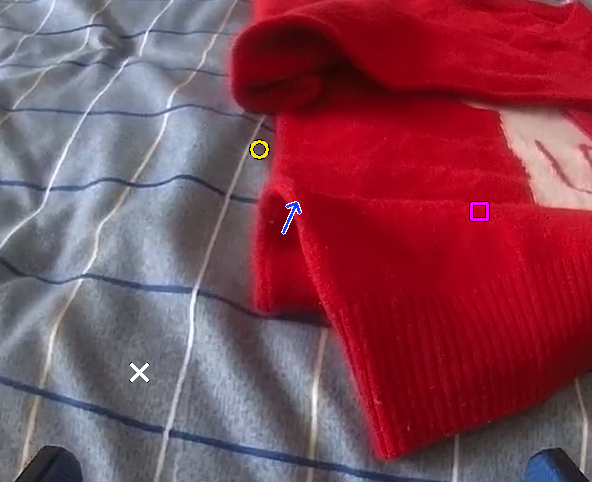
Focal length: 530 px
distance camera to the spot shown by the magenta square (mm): 181
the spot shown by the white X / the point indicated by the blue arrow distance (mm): 75
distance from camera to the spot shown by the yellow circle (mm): 234
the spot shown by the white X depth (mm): 165
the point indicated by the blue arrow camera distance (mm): 166
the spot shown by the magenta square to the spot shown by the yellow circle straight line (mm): 101
